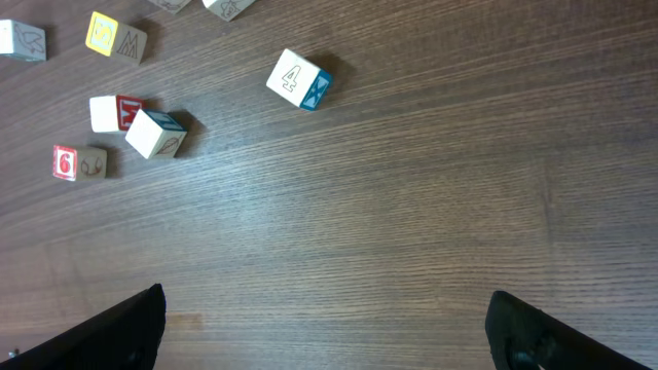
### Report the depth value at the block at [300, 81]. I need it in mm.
228 mm

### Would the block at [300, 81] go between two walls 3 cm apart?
no

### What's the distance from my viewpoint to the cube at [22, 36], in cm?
31.6 cm

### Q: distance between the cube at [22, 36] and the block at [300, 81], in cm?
29.5 cm

